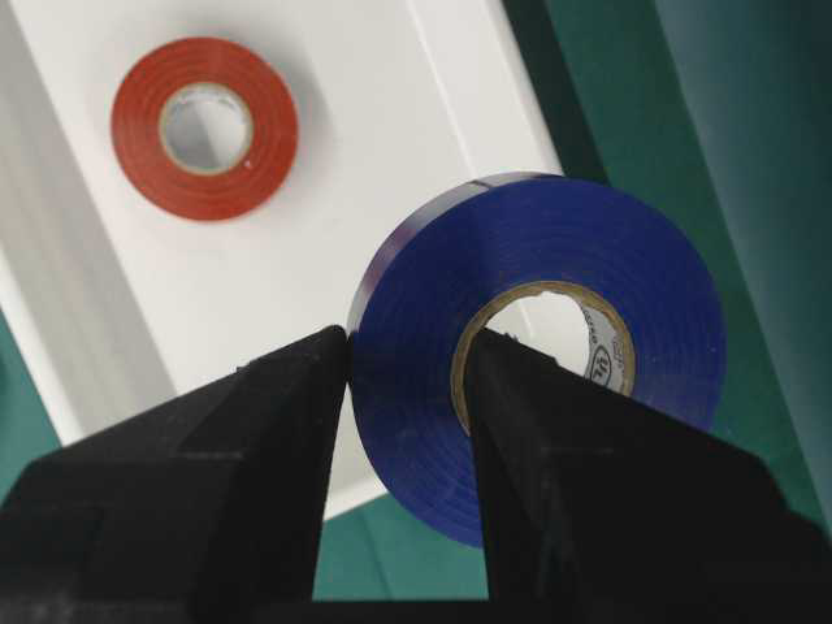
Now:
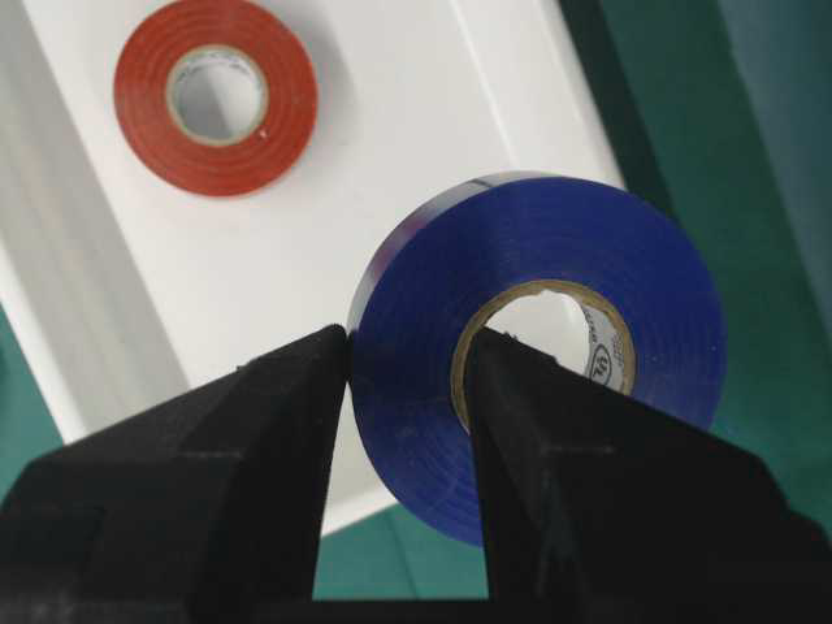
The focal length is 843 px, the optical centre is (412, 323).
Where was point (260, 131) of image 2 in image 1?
[246, 162]
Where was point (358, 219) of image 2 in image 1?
[335, 241]
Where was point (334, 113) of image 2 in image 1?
[314, 144]
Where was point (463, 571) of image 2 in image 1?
[438, 571]
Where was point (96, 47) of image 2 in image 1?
[95, 83]
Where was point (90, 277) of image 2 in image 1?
[86, 294]
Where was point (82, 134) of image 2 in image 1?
[81, 163]
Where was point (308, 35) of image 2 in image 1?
[290, 73]
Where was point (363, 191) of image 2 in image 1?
[340, 216]
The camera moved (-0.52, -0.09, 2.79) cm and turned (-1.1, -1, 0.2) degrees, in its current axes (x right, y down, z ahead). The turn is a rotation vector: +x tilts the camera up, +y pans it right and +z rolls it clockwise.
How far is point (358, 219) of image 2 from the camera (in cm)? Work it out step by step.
In image 1: (335, 241)
Lens distortion: small
Without the rotation = (335, 241) rotated by (1.1, 1, -0.2) degrees = (349, 225)
Parallax in x = 349 − 358 = -9 px, too small to triangulate
Depth by eye ≈ 33.9 cm
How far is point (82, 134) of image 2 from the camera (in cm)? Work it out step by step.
In image 1: (81, 163)
Lens distortion: small
Without the rotation = (81, 163) rotated by (1.1, 1, -0.2) degrees = (96, 148)
Parallax in x = 96 − 82 = 14 px
Pixels from centre = 96 − 412 = -316 px
Depth = (focal length × move right − pixels from centre × move ahead) / parallax = (843 × (-0.52) − (-316) × 2.79) / 14 = (-438.36 − (-881.64)) / 14 = 443.28 / 14 = 31.7 cm
